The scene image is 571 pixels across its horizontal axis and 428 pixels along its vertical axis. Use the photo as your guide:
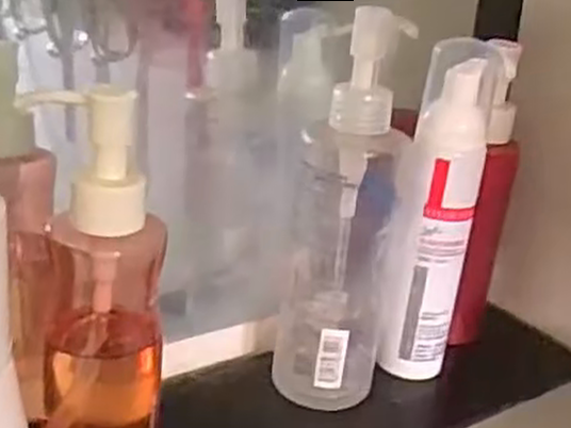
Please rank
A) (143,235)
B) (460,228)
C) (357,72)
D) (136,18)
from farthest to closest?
(136,18) → (460,228) → (357,72) → (143,235)

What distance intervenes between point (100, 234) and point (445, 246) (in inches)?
7.21

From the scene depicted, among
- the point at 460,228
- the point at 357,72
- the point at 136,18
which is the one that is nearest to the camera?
the point at 357,72

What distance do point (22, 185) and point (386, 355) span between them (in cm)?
20.1

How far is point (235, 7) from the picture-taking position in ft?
1.440

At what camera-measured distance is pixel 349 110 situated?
370mm

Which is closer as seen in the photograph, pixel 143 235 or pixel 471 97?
pixel 143 235

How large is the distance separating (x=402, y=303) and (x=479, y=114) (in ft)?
0.339

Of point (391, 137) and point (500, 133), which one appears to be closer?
point (391, 137)

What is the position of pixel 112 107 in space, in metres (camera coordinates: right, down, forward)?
(-0.060, -0.037, 0.293)

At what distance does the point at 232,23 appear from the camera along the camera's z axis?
442mm

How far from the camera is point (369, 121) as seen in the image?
372mm

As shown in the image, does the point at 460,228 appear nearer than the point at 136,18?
Yes

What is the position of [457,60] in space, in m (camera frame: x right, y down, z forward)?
(0.082, -0.073, 0.396)

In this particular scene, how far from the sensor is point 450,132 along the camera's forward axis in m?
0.399

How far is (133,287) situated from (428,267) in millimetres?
163

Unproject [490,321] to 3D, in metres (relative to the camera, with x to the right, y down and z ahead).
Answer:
(0.120, 0.063, 0.488)

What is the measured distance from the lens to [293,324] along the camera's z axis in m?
0.404

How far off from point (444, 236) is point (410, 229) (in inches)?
0.68

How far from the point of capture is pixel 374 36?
0.363 m

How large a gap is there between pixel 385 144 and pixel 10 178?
0.174 metres

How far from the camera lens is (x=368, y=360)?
0.420 metres

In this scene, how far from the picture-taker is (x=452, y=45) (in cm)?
39.3
